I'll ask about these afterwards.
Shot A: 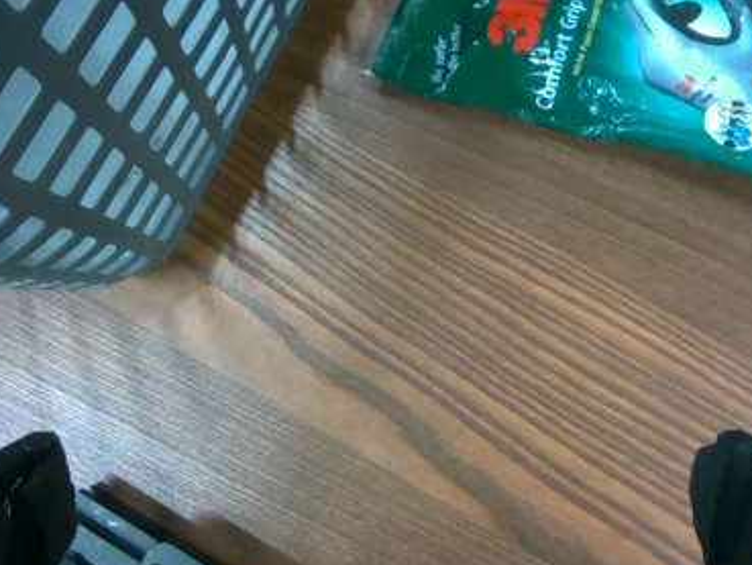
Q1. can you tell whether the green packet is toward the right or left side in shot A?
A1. right

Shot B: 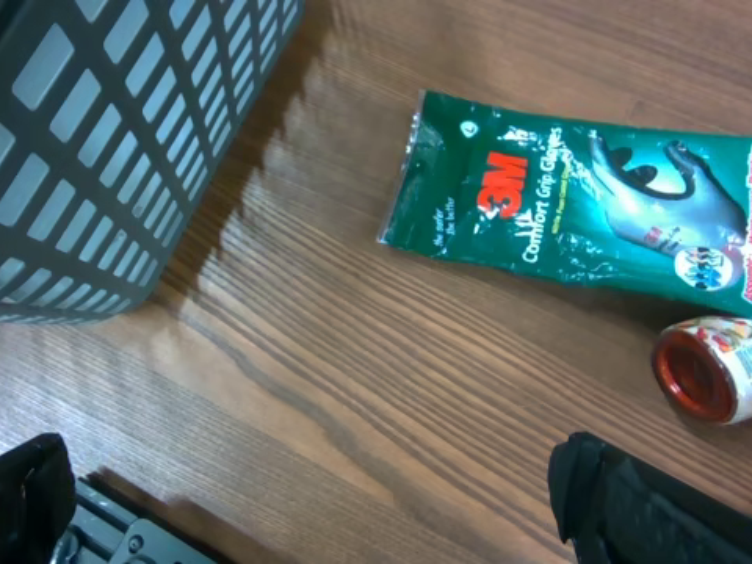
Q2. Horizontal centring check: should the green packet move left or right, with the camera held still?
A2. left

